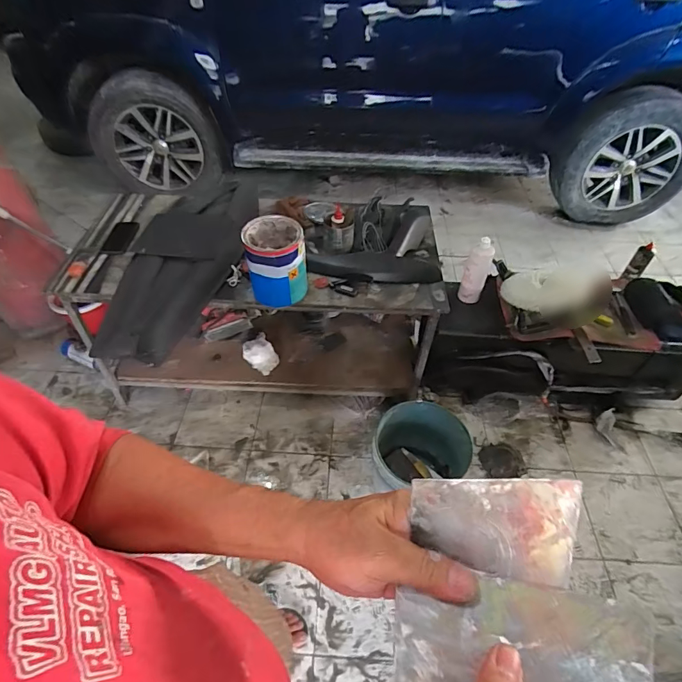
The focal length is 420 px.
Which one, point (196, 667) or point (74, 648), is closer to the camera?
point (74, 648)

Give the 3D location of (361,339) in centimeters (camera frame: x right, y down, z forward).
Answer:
(8.9, -0.7, 184.8)

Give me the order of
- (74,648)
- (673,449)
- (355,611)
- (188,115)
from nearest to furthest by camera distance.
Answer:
(74,648) < (355,611) < (673,449) < (188,115)

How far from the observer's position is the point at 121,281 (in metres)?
1.33

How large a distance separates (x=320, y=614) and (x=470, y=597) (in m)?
1.20

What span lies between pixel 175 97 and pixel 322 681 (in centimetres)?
274.5

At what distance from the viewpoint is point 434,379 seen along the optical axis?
1706 mm

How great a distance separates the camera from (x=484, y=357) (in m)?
1.61

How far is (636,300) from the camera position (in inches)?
66.47

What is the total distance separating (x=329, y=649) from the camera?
1197 millimetres

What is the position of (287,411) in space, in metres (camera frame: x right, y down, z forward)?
(-0.220, 0.289, 1.716)

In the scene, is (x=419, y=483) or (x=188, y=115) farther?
(x=188, y=115)

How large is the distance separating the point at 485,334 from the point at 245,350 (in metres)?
0.93

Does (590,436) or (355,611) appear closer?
(355,611)

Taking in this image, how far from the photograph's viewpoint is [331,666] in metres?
1.17

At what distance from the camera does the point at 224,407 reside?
1730 mm

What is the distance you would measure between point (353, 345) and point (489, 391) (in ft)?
2.00

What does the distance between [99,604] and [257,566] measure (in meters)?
1.21

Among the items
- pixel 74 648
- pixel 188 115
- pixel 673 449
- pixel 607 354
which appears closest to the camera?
pixel 74 648

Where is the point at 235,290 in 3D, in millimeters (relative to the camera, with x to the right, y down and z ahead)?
(-323, -156, 1279)

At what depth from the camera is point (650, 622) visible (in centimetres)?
133.2

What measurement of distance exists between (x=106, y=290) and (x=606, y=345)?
1.79 metres

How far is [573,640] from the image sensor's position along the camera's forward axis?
0.24 m
